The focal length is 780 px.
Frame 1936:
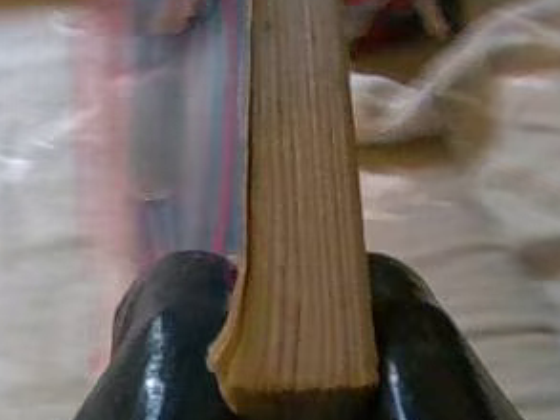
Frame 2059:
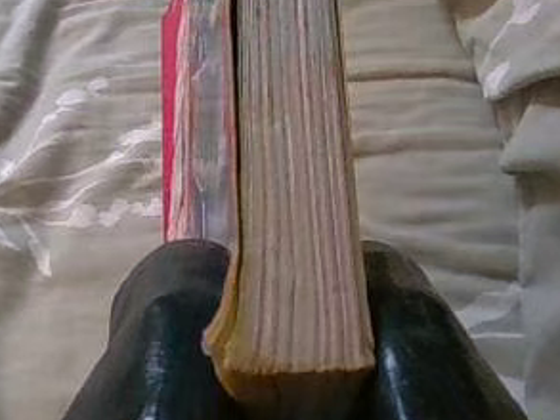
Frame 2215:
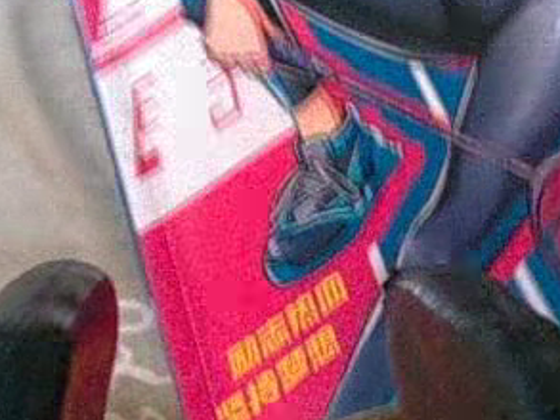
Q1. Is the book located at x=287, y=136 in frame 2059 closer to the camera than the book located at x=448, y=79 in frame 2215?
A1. yes

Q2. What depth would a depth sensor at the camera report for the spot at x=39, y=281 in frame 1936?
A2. approximately 571 millimetres

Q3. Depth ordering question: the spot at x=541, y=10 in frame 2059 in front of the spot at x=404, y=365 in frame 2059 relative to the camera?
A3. no

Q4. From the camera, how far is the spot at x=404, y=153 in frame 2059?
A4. approximately 406 millimetres

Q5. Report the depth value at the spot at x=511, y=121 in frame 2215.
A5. approximately 164 millimetres

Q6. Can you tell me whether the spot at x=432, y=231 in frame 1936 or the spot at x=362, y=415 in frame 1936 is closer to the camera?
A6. the spot at x=362, y=415 in frame 1936

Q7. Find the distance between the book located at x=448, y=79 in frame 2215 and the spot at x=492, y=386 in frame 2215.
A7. approximately 111 millimetres

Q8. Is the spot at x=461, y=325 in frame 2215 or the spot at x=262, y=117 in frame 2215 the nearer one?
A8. the spot at x=461, y=325 in frame 2215

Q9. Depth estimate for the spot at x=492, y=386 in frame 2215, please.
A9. approximately 70 millimetres

